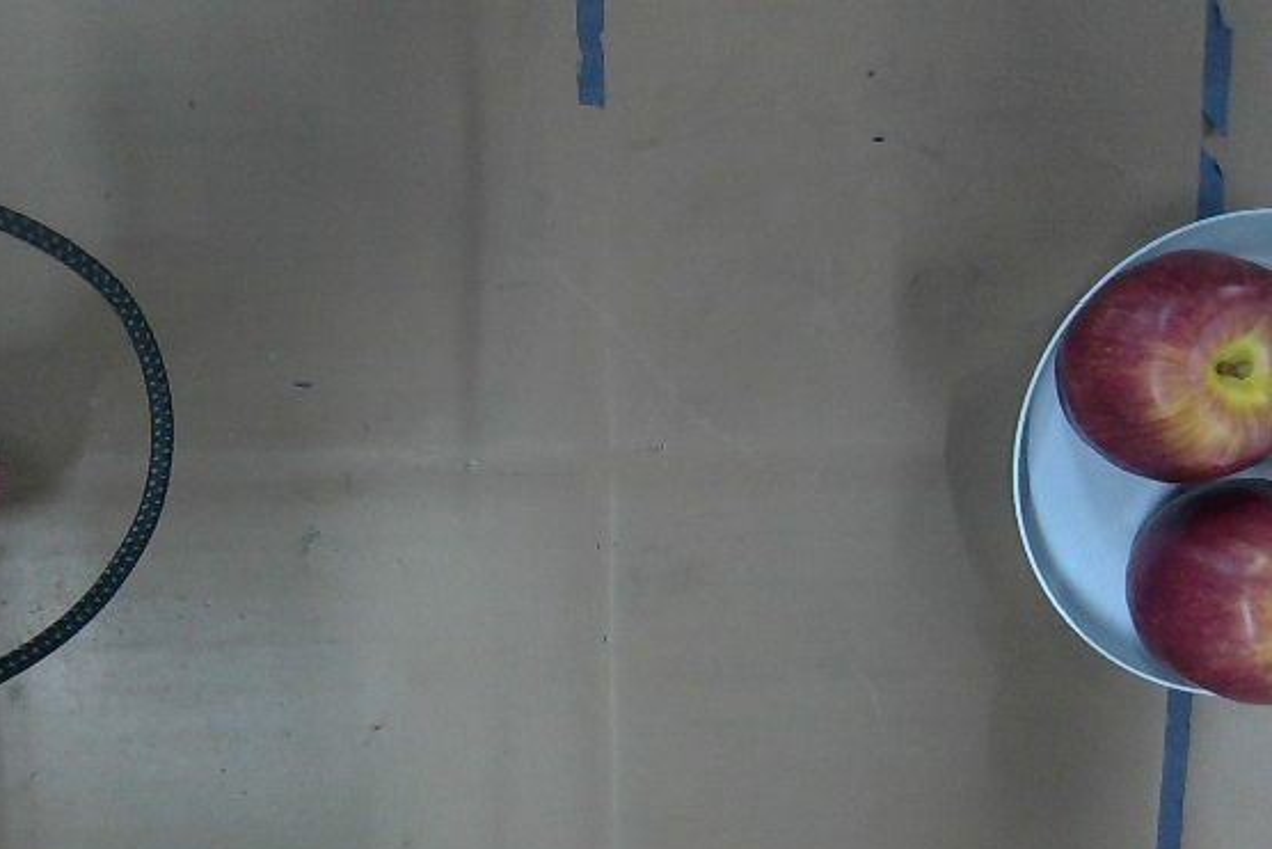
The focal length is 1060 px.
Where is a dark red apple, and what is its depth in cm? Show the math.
Pixel: (1167, 348)
Opposite edges: (1164, 255), (1164, 479)
Size in the image = 479 - 255 = 224 px
True size ≈ 7.5 cm
Depth = focal length * true size / size in the image = 1060 * 7.5 / 224 = 35.5 cm
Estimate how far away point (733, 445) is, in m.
0.416
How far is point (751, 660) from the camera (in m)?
0.429
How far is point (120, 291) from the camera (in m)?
0.410
